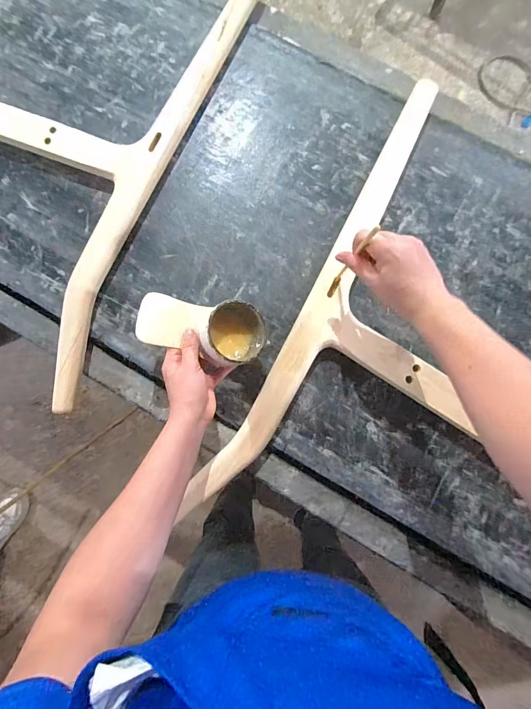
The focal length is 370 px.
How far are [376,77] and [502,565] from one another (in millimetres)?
762

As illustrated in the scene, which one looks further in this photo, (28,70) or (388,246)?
(28,70)

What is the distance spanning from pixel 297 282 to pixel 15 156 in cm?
51.1

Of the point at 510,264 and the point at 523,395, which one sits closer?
the point at 523,395

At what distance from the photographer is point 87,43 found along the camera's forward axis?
566 millimetres

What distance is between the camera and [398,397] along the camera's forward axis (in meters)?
0.57

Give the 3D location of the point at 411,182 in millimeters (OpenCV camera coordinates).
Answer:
(227, -274, 589)

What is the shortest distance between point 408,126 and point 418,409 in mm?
433

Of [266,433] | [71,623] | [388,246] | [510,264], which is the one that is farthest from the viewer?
[510,264]

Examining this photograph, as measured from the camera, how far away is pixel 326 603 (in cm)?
42.8

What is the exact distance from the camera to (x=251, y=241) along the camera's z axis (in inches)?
22.53

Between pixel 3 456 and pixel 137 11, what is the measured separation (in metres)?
1.34

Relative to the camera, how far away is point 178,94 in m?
0.55

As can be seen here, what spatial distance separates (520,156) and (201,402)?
0.63 meters

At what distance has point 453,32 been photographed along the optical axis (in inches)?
52.49

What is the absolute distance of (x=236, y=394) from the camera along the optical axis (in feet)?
1.86

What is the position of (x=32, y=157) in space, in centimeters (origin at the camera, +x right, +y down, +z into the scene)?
(-38.6, -32.7, 55.4)

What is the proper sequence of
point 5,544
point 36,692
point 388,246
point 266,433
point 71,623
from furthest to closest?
point 5,544
point 266,433
point 388,246
point 71,623
point 36,692

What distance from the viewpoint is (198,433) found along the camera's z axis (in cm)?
43.9

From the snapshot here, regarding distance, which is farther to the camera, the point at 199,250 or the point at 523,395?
the point at 199,250

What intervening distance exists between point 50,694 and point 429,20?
1915mm

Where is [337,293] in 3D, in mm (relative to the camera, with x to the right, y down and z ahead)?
(102, -92, 545)

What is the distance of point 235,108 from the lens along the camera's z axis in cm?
57.9
